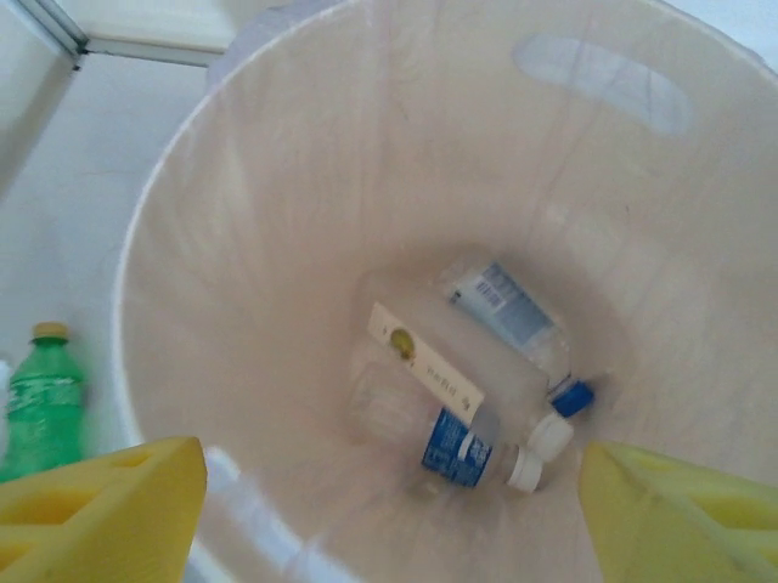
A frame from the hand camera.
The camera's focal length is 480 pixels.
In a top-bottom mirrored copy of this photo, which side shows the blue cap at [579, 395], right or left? Right
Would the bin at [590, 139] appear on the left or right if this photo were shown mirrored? Left
